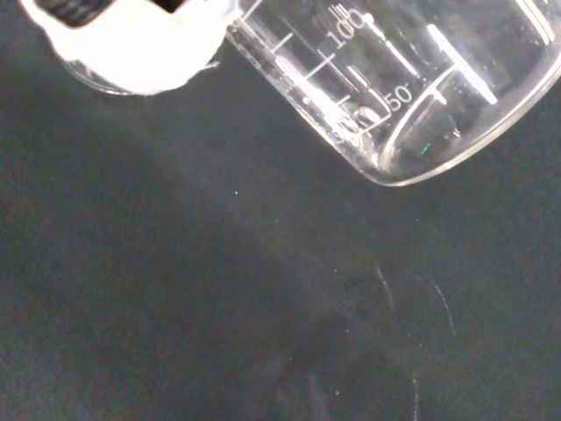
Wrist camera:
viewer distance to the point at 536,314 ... 31.1 cm.
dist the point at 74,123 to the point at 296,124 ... 10.7 cm.
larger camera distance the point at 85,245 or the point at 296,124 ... The point at 296,124.
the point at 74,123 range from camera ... 23.8 cm.
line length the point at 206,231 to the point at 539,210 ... 20.4 cm.
